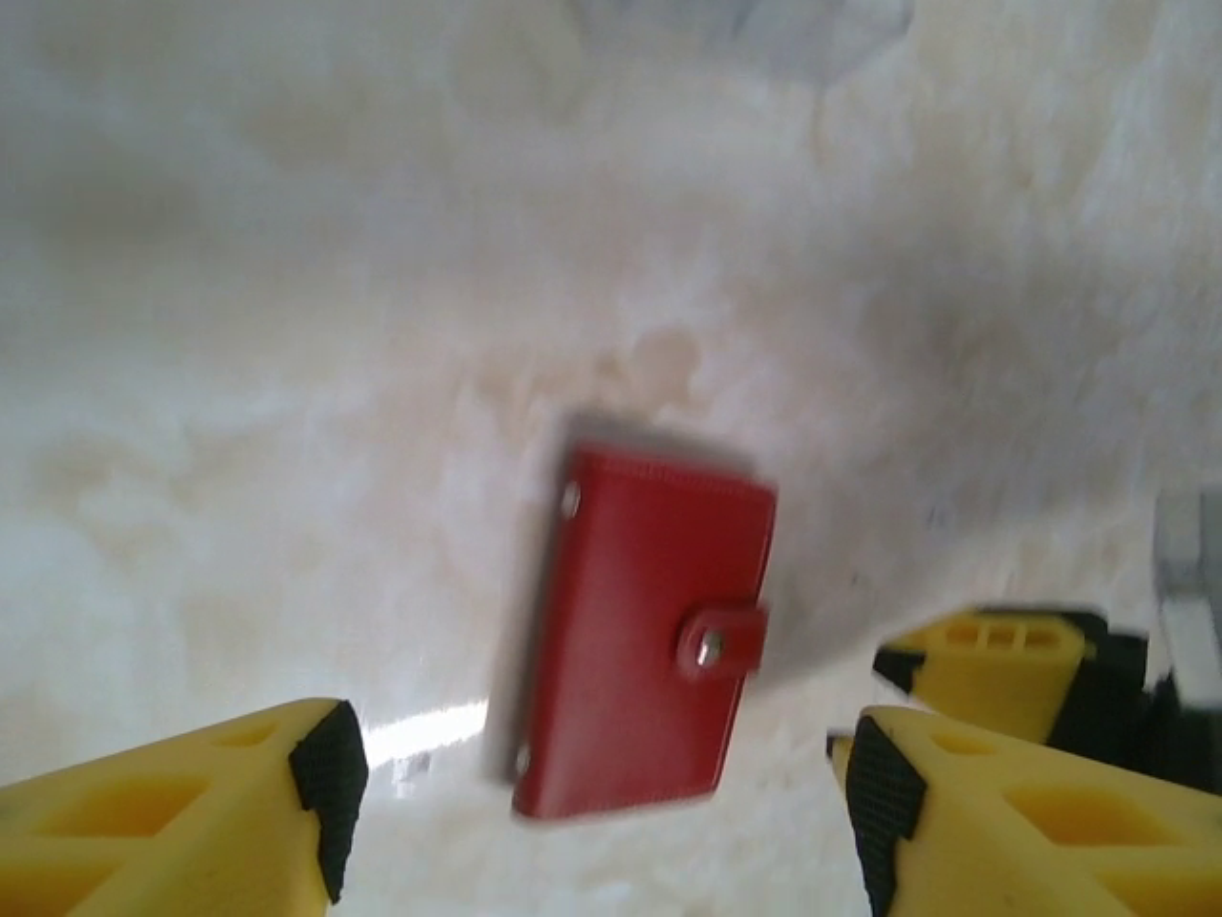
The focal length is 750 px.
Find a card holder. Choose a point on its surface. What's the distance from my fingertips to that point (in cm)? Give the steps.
Where the fingertips would meet: at (604, 739), depth ≈ 9.4 cm
Card holder: at (646, 640), depth ≈ 21.7 cm
Ahead = object depth − fingertip depth = 21.7 − 9.4 = 12.3 cm
Right of the fingertips ≈ 1.3 cm
Down from the fingertips ≈ 1.6 cm
Distance = √(ahead² + right² + down²) = √(12.3² + 1.3² + 1.6²) = 12.5 cm
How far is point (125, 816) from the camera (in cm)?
7.1
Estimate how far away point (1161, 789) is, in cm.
6.9
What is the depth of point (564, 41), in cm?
20.1
